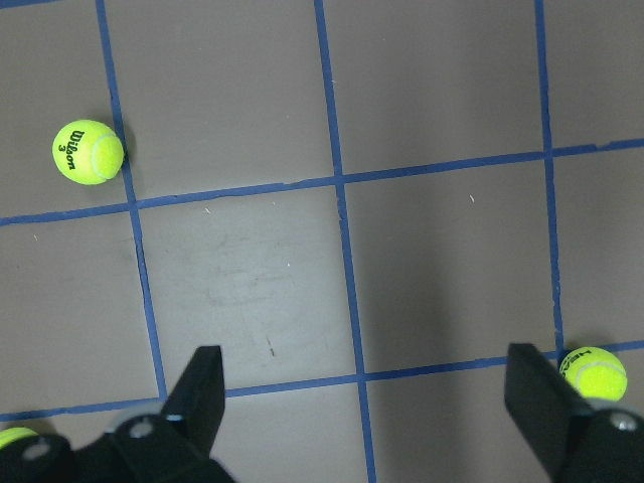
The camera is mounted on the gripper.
For this image, determine the depth of the spot at (x=536, y=55). (in mm)
=> around 521 millimeters
what depth is the spot at (x=459, y=228) at
(in mm)
=> around 543 millimeters
Find the distance between the spot at (x=214, y=284) and the camera. (in mm)
=> around 548 millimeters
Based on this photo, what's the distance between the spot at (x=627, y=352) and the spot at (x=214, y=284) in mm?
=> around 496 millimeters
I want to know how far the spot at (x=290, y=281) is from the camera. (in mm)
=> around 548 millimeters
What's the range from the camera to the spot at (x=627, y=352) in mm?
=> around 560 millimeters
need distance the spot at (x=336, y=252) to the spot at (x=455, y=308)
(in mm)
=> around 155 millimeters
